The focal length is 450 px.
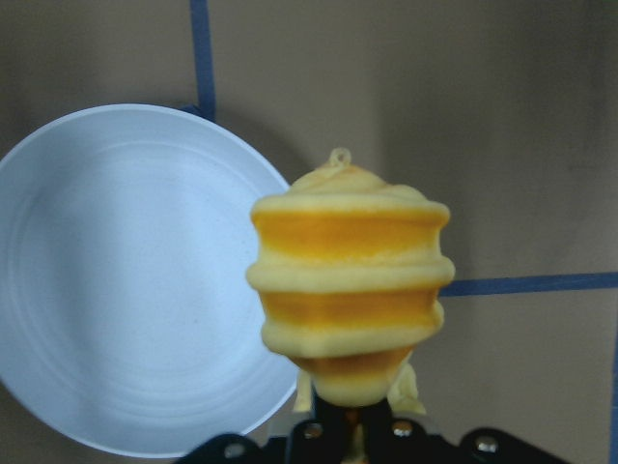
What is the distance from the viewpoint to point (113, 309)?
0.894 ft

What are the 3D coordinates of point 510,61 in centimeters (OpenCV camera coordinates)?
(11.2, -9.6, 25.1)

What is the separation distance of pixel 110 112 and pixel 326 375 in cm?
18.2

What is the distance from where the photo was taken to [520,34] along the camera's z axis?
249mm

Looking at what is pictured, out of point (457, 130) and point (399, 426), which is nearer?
point (399, 426)

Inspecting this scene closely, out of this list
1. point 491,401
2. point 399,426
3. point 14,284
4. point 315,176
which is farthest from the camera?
point 491,401

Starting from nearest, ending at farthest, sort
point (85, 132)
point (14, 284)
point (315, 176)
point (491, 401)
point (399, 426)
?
point (399, 426) → point (315, 176) → point (85, 132) → point (14, 284) → point (491, 401)

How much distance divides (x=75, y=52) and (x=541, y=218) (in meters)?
0.285

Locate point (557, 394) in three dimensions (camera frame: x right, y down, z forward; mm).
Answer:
(157, 103, 284)

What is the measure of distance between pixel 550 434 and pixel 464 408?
60 millimetres

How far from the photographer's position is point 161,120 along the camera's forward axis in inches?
9.34

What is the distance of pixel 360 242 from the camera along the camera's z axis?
0.124 metres

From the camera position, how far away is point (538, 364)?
28.1 cm

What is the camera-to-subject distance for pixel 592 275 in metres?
0.272

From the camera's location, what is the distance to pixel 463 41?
25.0 centimetres

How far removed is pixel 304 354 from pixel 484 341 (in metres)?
0.191

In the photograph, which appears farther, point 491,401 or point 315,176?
point 491,401

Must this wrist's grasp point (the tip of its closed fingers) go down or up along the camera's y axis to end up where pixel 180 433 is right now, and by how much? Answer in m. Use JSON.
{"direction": "down", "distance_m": 0.065}

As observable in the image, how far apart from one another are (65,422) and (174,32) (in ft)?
0.766

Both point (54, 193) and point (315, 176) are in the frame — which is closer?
point (315, 176)

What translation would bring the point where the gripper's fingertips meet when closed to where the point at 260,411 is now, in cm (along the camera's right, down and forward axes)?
(-4.2, 4.7, 10.3)

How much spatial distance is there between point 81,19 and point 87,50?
0.055ft

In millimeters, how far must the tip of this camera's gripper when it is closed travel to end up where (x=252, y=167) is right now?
133

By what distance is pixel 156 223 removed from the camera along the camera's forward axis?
26.4cm

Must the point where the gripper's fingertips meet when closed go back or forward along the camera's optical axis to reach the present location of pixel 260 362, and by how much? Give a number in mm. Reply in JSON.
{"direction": "forward", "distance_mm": 114}

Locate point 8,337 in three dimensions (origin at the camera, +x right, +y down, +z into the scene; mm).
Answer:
(-176, 61, 260)

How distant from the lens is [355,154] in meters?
0.260
